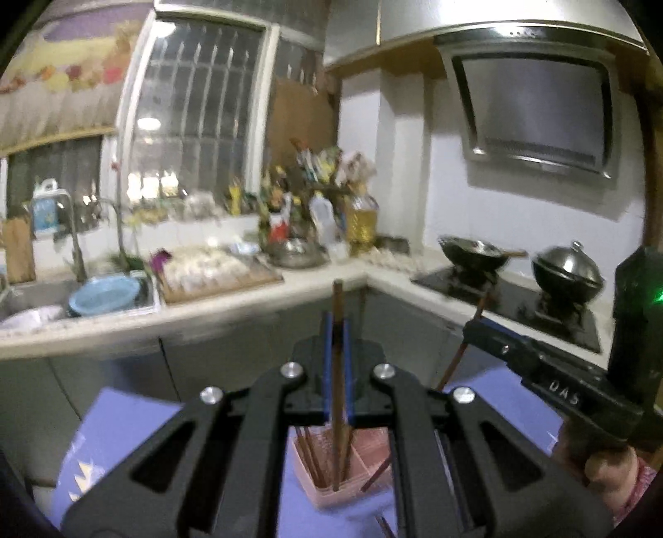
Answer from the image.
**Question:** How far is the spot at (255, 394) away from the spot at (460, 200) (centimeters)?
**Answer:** around 133.2 cm

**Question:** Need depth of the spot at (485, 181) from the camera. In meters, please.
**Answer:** around 1.047 m

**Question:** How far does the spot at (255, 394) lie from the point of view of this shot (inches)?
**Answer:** around 2.6 in

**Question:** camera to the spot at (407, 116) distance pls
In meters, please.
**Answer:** around 1.193 m

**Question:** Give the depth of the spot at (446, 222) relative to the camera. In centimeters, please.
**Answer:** around 124.7 cm

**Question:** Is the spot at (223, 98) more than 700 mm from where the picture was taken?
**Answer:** yes

